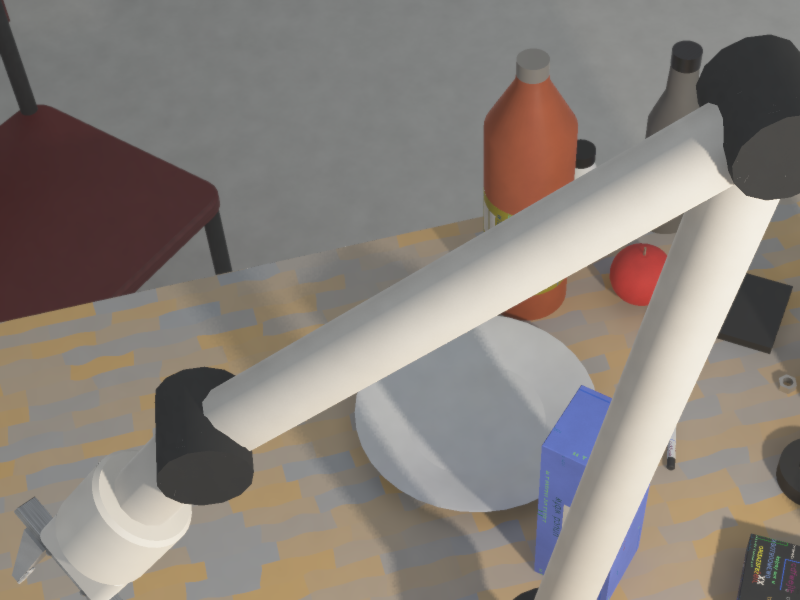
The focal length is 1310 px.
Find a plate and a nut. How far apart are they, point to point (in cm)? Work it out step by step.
Plate: pixel (471, 416), depth ≈ 128.6 cm
Nut: pixel (787, 380), depth ≈ 129.6 cm
Offset in the image plane ≈ 31.6 cm
Depth offset = 129.6 - 128.6 = 1.0 cm
Total distance = √(offset in the image plane² + depth offset²) = √(31.6² + 1.0²) = 31.6 cm
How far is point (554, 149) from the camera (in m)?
1.19
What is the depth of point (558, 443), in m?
1.02
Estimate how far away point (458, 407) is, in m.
1.29
